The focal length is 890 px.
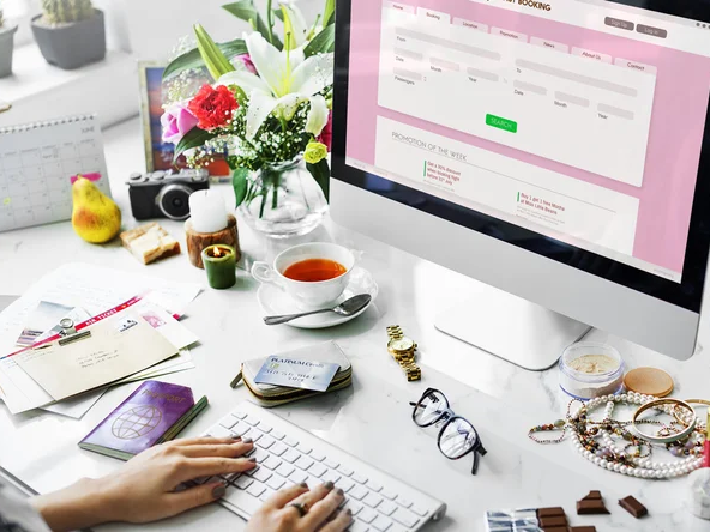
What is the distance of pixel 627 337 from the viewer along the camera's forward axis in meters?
1.10

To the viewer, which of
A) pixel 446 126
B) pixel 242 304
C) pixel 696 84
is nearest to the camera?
pixel 696 84

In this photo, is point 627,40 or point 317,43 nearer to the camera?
point 627,40

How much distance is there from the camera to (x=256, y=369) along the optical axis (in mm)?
1195

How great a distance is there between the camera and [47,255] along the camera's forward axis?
1539 millimetres

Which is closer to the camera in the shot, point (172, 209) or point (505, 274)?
point (505, 274)

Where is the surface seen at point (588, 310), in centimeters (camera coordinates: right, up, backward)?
(30, -6, -112)

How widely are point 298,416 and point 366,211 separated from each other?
328mm

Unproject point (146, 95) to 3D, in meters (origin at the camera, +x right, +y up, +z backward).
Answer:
(-0.40, 0.33, -1.69)

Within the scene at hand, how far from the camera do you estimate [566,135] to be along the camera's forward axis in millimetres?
1050

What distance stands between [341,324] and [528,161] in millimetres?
403

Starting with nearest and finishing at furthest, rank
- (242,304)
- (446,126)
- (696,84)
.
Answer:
(696,84) → (446,126) → (242,304)

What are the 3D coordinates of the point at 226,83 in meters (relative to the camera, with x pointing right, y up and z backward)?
(-0.21, 0.29, -1.42)

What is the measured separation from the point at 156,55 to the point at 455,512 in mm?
1436

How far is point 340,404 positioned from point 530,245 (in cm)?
33

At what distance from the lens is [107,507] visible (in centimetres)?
100

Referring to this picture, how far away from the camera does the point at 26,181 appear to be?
1.59 metres

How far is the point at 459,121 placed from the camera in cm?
114

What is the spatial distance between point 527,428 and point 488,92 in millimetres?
428

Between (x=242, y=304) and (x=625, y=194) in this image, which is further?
(x=242, y=304)

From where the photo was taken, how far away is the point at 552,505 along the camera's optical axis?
102 cm

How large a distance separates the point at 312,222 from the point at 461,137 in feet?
1.57

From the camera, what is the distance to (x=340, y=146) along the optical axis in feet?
4.26
